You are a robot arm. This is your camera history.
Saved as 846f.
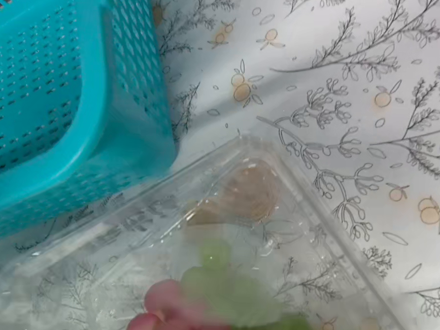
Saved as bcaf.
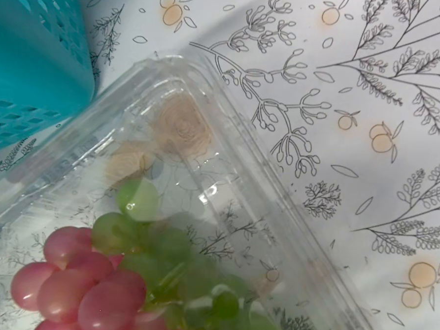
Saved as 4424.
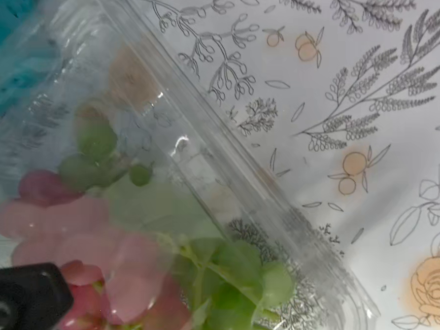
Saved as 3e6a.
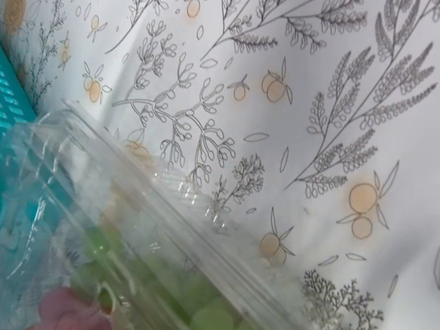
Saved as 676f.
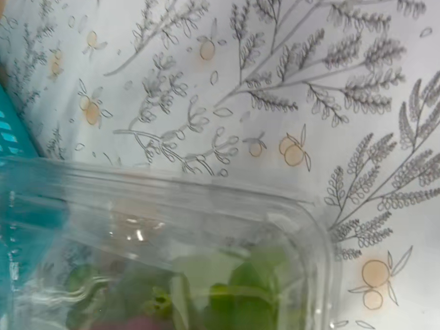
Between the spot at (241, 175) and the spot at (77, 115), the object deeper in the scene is the spot at (77, 115).
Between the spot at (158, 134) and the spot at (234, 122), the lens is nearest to the spot at (234, 122).
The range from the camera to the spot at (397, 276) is 12.4 cm.
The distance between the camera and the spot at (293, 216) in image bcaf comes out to 16.2 cm.
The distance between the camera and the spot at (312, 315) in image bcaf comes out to 14.9 cm.
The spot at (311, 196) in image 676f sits 14.6 cm from the camera.
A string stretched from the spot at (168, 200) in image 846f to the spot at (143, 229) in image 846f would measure 2.7 cm.
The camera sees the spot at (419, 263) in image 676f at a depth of 11.9 cm.
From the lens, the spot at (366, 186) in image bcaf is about 15.1 cm away.
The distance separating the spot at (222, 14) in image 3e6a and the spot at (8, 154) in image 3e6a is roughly 15.1 cm.
